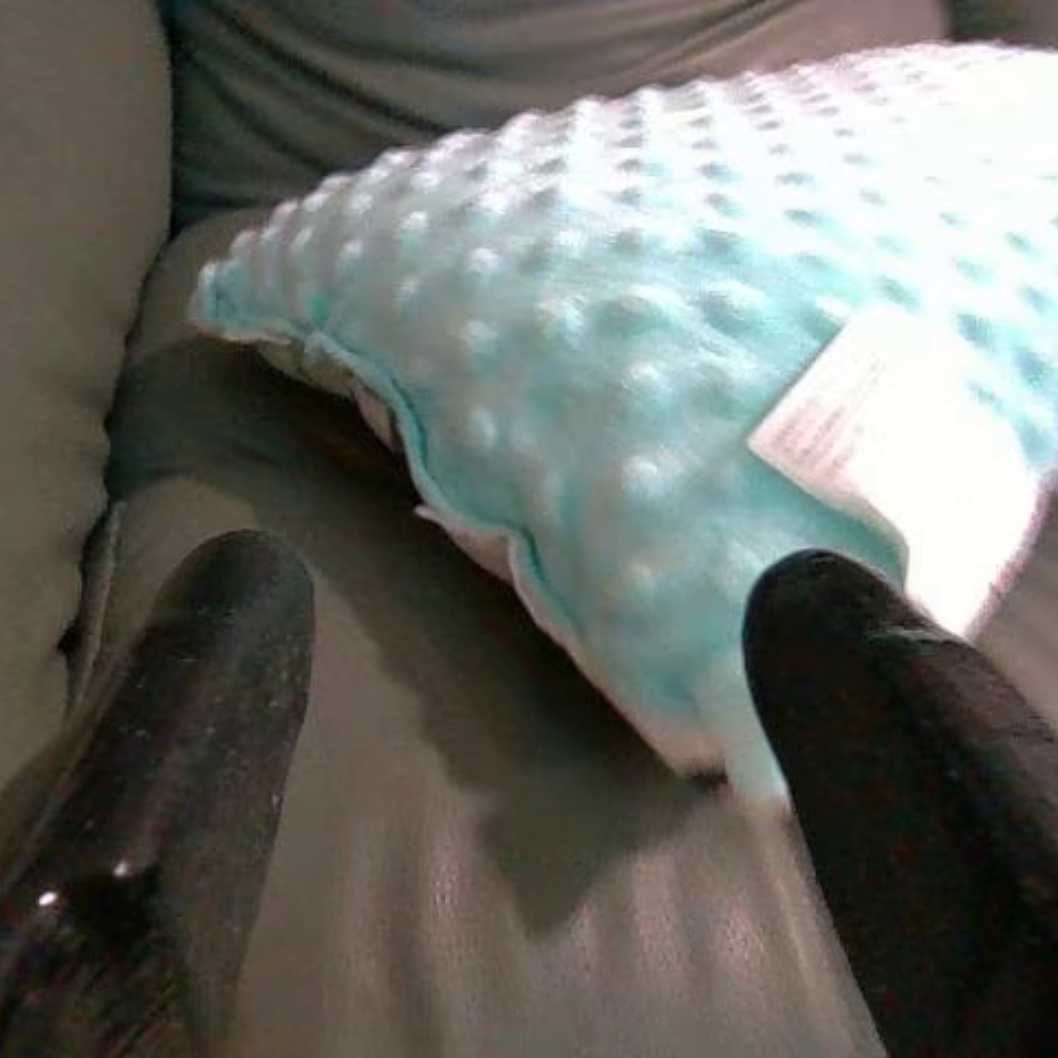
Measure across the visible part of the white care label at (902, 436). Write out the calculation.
Physical size ≈ 5.9 cm
Opposite edges: (819, 358), (1023, 549)
Size in pixels = √((1023 − 819)² + (549 − 358)²) = 279 px
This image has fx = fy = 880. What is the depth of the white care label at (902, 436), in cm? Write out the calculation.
Depth = focal length × physical size / size in pixels = 880 × 5.9 / 279 = 18.6 cm
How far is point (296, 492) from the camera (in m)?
0.26
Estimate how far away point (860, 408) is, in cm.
18.6
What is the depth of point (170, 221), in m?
0.49
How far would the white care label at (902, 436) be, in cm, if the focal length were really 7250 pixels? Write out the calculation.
Depth = focal length × physical size / size in pixels = 7250 × 5.9 / 279 = 153.3 cm
